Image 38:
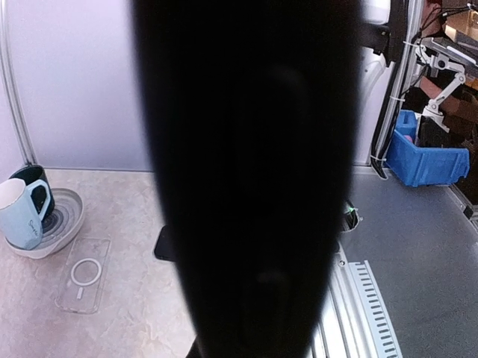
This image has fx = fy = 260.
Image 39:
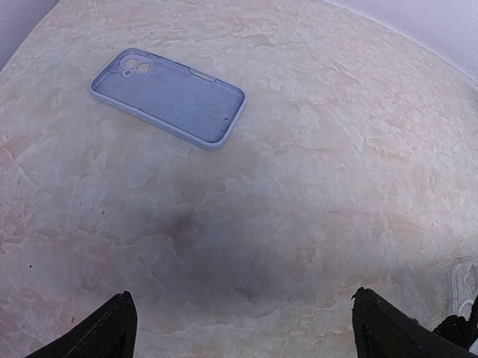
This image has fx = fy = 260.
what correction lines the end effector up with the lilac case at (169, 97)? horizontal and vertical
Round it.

left: 7cm; up: 5cm

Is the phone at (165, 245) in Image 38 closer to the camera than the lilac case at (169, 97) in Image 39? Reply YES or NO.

NO

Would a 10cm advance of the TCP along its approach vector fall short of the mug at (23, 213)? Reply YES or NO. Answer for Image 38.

YES

